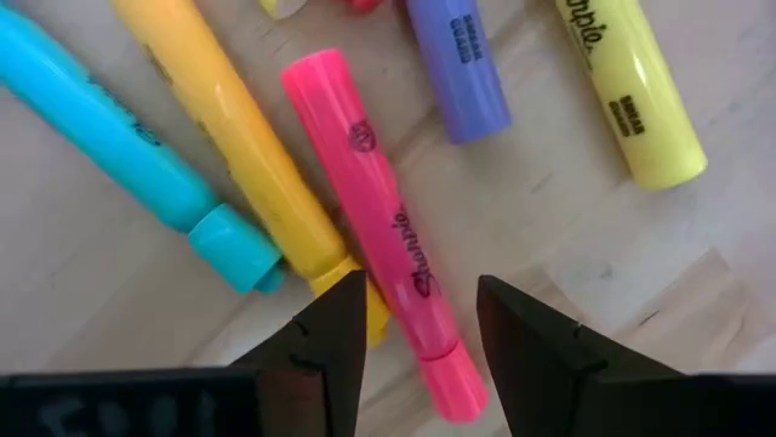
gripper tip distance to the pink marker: 2.1 cm
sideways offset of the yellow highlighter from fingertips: 5.0 cm to the left
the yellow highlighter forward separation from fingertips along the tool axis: 0.7 cm
